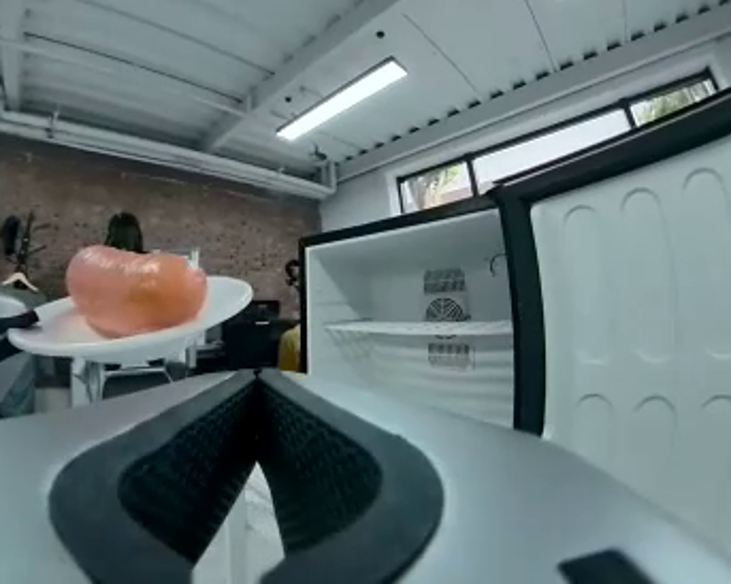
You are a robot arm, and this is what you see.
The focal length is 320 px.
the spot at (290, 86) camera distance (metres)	2.07
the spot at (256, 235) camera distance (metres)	3.69
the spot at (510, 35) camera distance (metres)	2.02
